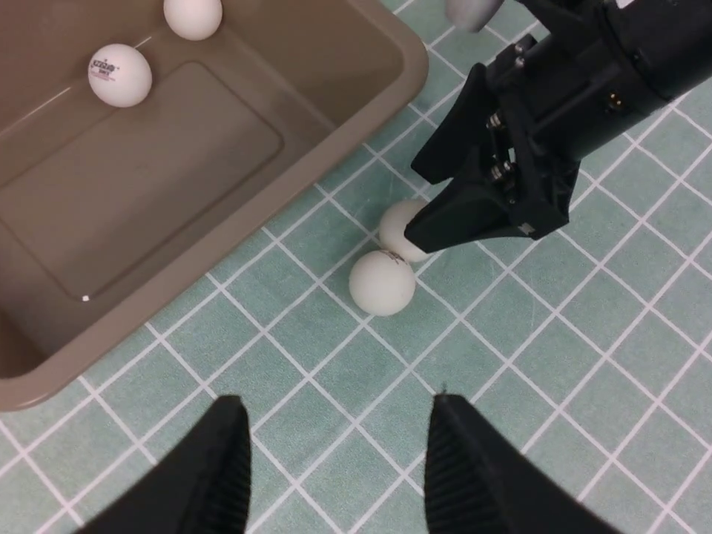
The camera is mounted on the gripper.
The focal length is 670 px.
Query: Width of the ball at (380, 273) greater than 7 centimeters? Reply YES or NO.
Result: NO
